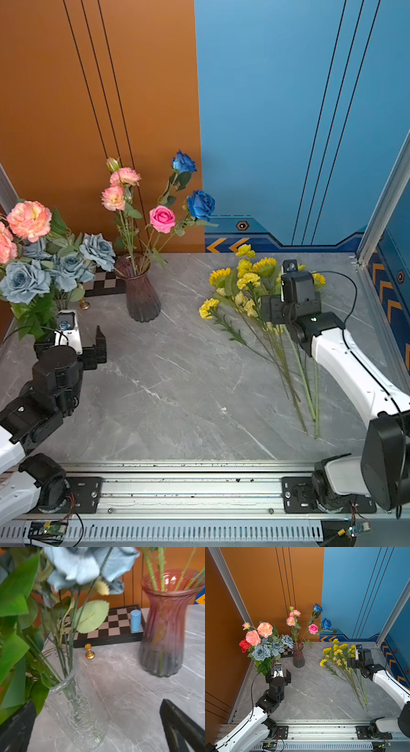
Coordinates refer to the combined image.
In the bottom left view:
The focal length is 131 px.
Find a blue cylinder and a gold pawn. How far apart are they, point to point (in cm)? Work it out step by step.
Blue cylinder: pixel (135, 620), depth ≈ 38.4 cm
Gold pawn: pixel (89, 652), depth ≈ 40.3 cm
Difference across the image ≈ 16.2 cm
Depth difference = 40.3 - 38.4 = 1.9 cm
Distance = √(difference across the image² + depth difference²) = √(16.2² + 1.9²) = 16.3 cm
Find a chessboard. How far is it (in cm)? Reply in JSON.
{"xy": [117, 627], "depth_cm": 43.7}
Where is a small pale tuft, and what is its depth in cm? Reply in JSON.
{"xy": [101, 588], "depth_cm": 13.6}
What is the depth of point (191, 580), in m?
0.22
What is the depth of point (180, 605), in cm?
21.3
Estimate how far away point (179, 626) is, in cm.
24.7
